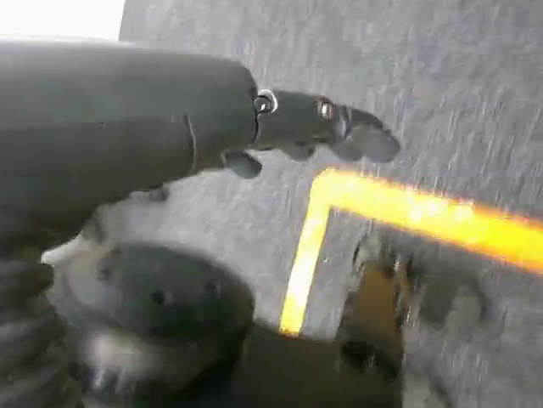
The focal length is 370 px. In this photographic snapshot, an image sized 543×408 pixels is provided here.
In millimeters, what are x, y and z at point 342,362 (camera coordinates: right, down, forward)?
(58, 128, 294)

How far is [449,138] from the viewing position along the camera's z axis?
26.57 inches

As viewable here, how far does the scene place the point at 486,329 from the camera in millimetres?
603

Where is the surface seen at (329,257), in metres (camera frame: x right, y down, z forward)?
(0.137, 0.124, 0.857)

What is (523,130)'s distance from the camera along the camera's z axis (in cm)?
58.9

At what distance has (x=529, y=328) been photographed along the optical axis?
0.560 meters

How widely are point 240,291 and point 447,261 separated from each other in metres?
0.535

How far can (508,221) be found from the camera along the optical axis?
0.593m

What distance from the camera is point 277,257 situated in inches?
38.22

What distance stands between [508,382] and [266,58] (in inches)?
36.97

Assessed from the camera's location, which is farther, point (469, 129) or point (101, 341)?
point (469, 129)

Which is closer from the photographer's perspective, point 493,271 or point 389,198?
point 493,271

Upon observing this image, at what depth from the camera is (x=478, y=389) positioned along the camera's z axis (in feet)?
1.984

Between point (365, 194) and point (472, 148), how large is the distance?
9.04 inches

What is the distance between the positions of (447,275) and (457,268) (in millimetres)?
23

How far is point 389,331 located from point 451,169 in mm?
406

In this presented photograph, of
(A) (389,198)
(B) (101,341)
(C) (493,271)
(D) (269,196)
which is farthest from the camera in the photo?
(D) (269,196)

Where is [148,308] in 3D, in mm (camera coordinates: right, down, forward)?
(-65, 56, 201)

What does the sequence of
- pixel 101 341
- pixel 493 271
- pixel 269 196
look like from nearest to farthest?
pixel 101 341 → pixel 493 271 → pixel 269 196

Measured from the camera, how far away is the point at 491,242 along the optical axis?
0.608 m

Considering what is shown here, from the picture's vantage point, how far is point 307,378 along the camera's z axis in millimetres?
260

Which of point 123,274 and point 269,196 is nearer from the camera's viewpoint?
point 123,274

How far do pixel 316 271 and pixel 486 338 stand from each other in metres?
0.386
